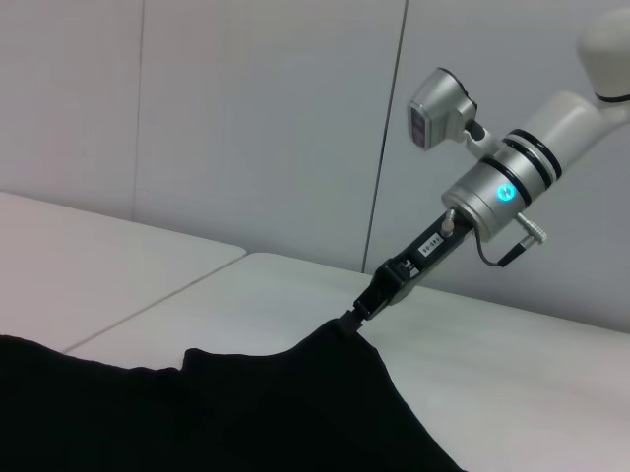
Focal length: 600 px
Q1. The shirt at (x=246, y=412) is how far from the camera?
A: 264 mm
B: 443 mm
A1. B: 443 mm

Q2. If you measured from the camera, would the spot at (x=205, y=458) or the spot at (x=249, y=243) be closer?
A: the spot at (x=205, y=458)
B: the spot at (x=249, y=243)
A2. A: the spot at (x=205, y=458)

Q3. The spot at (x=341, y=29) — depth?
A: 794 mm
B: 6668 mm
C: 3281 mm
D: 1614 mm
A3. A: 794 mm

Q4. Depth of the spot at (x=558, y=312) from the viewer?
A: 533 mm
B: 768 mm
C: 1109 mm
D: 1600 mm
A4. B: 768 mm

Q5. In this picture, how far from the camera is the spot at (x=57, y=385)?
A: 452 mm
B: 940 mm
C: 217 mm
D: 1957 mm
A5. A: 452 mm

